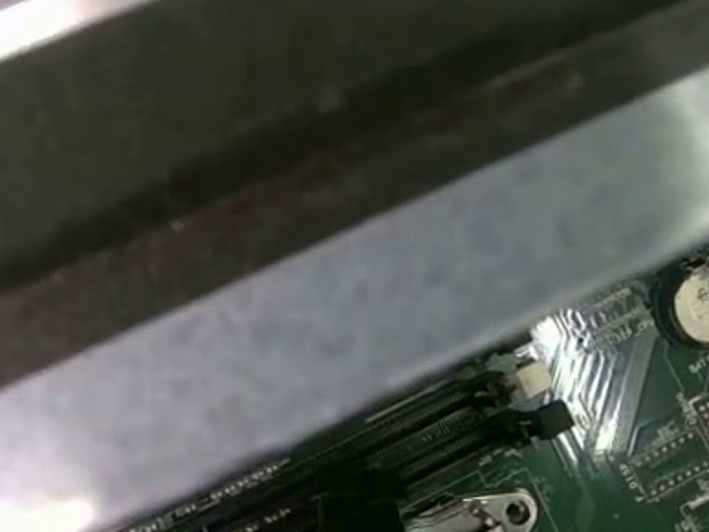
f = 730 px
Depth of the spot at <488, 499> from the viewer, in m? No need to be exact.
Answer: 0.18
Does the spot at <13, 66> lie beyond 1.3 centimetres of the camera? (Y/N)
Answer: Y
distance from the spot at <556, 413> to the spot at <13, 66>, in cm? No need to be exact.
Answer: 16
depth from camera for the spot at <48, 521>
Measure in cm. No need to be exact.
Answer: 3
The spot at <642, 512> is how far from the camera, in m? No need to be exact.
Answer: 0.18
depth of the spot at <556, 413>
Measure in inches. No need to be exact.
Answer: 7
